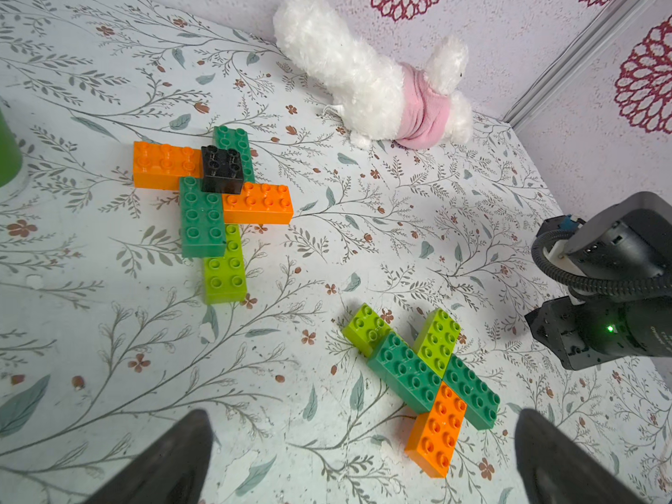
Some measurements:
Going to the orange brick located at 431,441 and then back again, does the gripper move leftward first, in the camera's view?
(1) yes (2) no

(2) no

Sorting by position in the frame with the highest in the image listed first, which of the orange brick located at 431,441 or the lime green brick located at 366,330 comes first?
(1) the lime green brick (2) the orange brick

(1) the lime green brick

